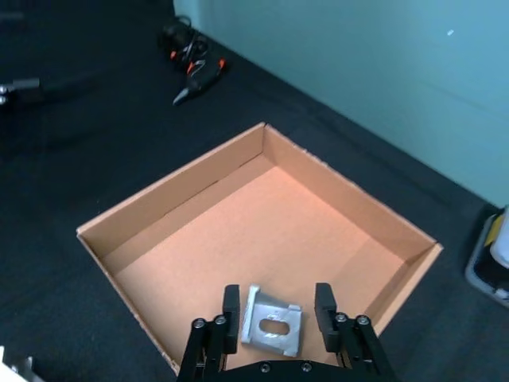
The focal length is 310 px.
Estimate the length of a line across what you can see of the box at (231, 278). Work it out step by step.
True span ≈ 20.9 cm
Opposite edges: (148, 334), (362, 191)
Span in the image = sqrt((362 - 148)^2 + (334 - 191)^2) = 257 px
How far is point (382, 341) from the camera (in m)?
0.235
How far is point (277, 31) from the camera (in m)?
0.780
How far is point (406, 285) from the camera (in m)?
0.222
